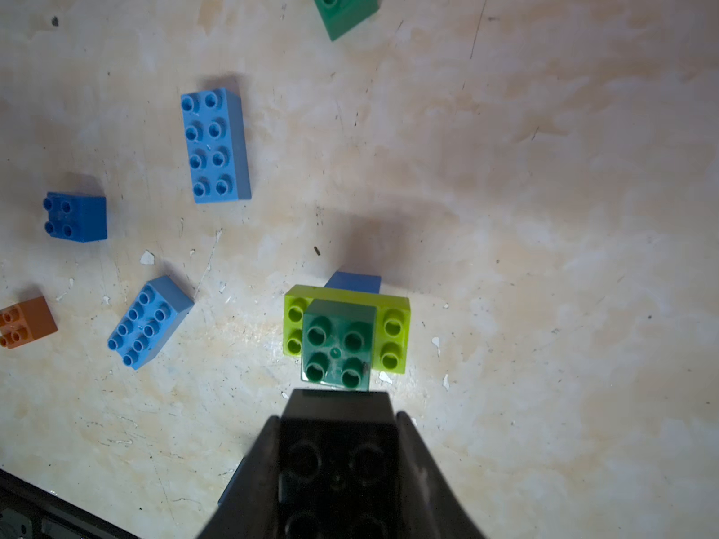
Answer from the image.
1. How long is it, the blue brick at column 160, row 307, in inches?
Approximately 2.5 in
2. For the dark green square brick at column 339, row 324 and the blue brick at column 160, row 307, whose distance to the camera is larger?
The blue brick
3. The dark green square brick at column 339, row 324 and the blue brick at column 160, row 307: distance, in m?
Approximately 0.150 m
